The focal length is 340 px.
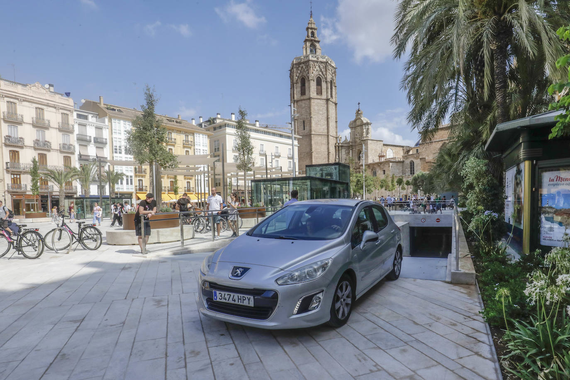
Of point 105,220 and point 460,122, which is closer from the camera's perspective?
point 460,122

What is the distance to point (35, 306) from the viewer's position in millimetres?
4914

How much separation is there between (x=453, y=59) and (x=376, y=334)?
8.73m

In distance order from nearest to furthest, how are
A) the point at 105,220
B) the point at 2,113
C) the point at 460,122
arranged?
the point at 460,122, the point at 105,220, the point at 2,113

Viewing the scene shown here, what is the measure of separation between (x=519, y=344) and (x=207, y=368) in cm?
272

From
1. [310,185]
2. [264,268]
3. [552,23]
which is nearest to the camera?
[264,268]

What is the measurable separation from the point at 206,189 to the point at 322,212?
66.2 meters

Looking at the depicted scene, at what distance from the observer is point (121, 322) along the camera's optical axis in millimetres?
4176

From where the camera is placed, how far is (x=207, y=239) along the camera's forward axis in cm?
1025

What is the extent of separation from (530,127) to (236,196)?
13.1 meters

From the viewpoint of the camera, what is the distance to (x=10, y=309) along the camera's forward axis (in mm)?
4809

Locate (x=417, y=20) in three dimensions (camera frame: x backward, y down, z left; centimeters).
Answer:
(-1098, -546, -426)

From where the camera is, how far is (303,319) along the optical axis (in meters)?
3.42

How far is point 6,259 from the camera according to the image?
9109mm

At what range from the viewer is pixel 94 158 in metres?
48.8

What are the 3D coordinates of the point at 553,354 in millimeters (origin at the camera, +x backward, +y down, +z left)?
(-2553, 1232, -2012)

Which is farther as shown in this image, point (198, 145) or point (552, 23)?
point (198, 145)

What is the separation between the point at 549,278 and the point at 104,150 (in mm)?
57000

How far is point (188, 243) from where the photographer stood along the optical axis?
31.9 feet

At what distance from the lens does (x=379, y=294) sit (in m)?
5.07

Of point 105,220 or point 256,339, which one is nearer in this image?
point 256,339

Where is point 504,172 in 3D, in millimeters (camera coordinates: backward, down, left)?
(-11398, -590, -7334)

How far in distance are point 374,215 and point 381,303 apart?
4.35ft
